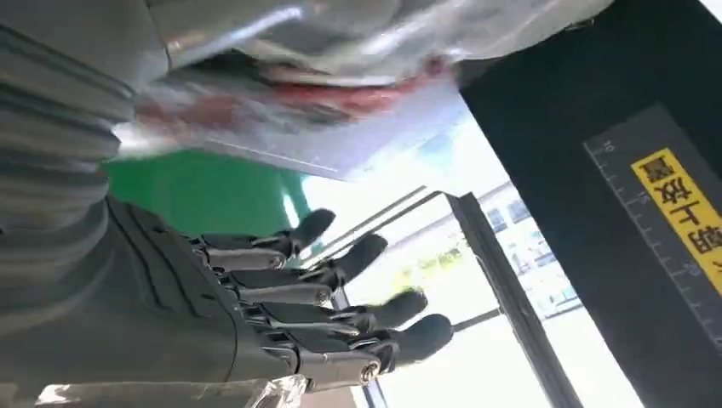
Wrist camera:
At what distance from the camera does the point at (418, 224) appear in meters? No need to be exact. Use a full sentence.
The depth of the point at (418, 224) is 3.3 m.

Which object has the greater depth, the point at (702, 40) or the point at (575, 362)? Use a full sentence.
Of the point at (702, 40) and the point at (575, 362), the more distant from the viewpoint is the point at (575, 362).

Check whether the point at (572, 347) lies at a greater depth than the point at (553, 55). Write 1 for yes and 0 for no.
1

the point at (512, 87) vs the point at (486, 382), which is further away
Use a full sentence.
Between the point at (512, 87) and the point at (486, 382), the object deeper in the scene is the point at (486, 382).

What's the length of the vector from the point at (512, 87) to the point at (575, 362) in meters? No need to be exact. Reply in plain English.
Straight-line distance, the point at (512, 87) to the point at (575, 362): 2.9 m.

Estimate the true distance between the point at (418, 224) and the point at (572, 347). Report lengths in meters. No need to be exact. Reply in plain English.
Straight-line distance, the point at (418, 224) to the point at (572, 347): 1.5 m.

